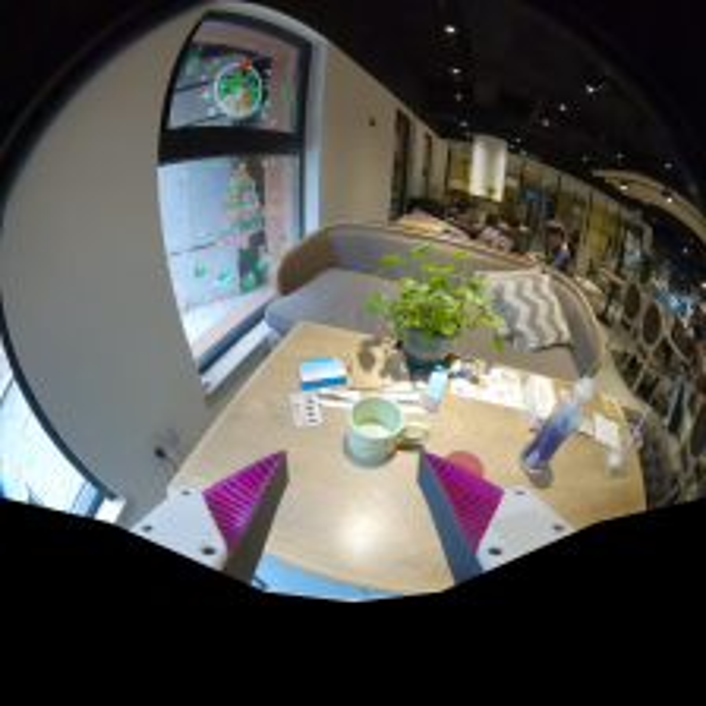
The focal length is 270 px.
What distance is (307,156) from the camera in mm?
1499

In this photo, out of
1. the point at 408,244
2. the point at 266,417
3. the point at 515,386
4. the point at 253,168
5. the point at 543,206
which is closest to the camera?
the point at 266,417

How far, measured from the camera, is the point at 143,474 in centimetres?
74.1

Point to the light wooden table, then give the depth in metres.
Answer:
[332,512], 0.398 metres

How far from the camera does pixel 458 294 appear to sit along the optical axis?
610 mm

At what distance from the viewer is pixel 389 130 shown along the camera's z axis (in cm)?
252.5

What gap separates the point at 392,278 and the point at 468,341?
669 millimetres

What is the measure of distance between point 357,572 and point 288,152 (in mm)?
1928

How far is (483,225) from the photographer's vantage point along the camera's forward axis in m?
1.851

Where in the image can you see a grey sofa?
(379, 291)

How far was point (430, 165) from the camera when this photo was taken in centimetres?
476.1

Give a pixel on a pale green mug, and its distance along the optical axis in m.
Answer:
(376, 427), 0.547 m

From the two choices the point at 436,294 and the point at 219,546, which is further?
the point at 436,294

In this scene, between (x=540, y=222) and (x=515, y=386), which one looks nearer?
(x=515, y=386)

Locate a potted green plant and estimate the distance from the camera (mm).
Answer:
(427, 310), 607 mm

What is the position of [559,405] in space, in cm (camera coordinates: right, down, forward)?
(36.7, 9.6, 38.4)

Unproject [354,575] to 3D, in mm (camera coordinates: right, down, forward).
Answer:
(0, 335, 308)

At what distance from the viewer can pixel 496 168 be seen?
3666 millimetres

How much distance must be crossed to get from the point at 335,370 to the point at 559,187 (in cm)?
668.1

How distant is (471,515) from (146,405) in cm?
104.7

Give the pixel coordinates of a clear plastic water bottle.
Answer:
(556, 430)

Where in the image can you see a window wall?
(222, 190)

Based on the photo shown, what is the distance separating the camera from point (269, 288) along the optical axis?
5.551ft
